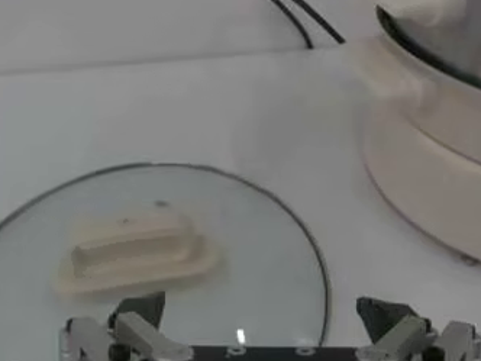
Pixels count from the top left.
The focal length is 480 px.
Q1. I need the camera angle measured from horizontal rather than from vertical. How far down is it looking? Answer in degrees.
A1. about 42 deg

